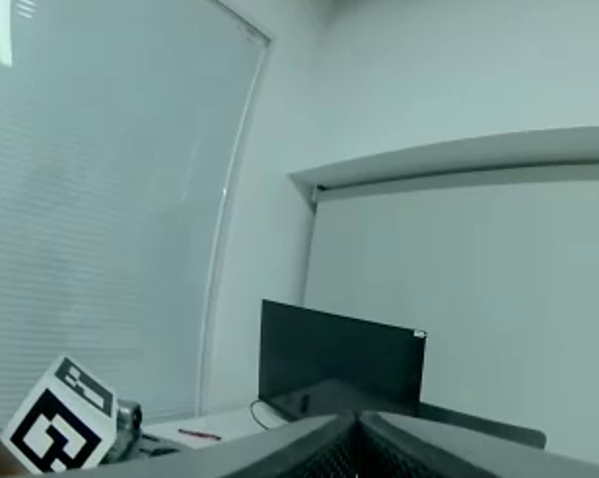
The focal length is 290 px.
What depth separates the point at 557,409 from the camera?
0.55 m

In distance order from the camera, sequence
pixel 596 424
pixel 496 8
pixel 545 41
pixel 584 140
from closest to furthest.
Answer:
pixel 596 424, pixel 584 140, pixel 545 41, pixel 496 8

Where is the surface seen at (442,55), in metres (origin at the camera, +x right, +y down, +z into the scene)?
(0.547, -0.762, 1.003)

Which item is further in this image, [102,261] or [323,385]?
[102,261]

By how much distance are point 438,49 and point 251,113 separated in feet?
2.76

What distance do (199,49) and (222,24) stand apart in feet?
0.61

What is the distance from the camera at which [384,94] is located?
117.9 cm

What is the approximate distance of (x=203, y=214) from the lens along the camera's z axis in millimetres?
1163

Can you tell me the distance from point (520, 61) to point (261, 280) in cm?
131.7

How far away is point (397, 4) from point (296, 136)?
0.94 metres

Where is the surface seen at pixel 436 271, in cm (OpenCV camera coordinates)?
(48.0, 11.0, 95.3)

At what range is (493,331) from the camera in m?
0.76

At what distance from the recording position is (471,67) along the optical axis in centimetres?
89.0

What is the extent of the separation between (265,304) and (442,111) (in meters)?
0.97

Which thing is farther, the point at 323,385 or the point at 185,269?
the point at 185,269

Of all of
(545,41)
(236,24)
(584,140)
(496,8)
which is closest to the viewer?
(584,140)

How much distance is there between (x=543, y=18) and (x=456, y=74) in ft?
1.33

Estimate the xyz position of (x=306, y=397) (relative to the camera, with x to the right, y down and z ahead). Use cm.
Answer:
(0.9, 50.1, 86.0)

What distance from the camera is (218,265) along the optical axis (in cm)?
118.0

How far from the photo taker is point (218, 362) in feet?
3.78

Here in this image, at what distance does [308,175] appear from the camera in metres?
1.43

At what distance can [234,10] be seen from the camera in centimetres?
119.1

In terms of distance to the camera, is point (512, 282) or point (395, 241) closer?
point (512, 282)
